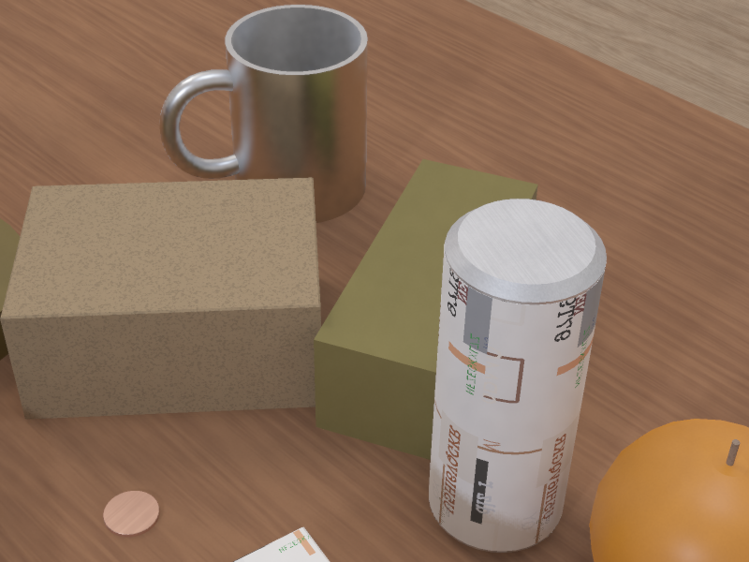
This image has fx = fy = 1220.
1. What's the distance from my viewpoint to the mug at 286,104? Measure in inches. Roughly is fine. Digits only.
23
2. What's the distance from my viewpoint to the can at 511,370? Measure in inches. Roughly is fine. Digits only.
16
3. What's the distance from my viewpoint to the coin at 131,513? Measure in inches. Roughly is fine. Digits only.
19
4. What's the distance from my viewpoint to the box at 165,298? Measure in inches. Roughly is fine. Digits only.
19
5. What's the distance from my viewpoint to pixel 179,385? Measure in inches. Roughly is fine. Digits only.
20
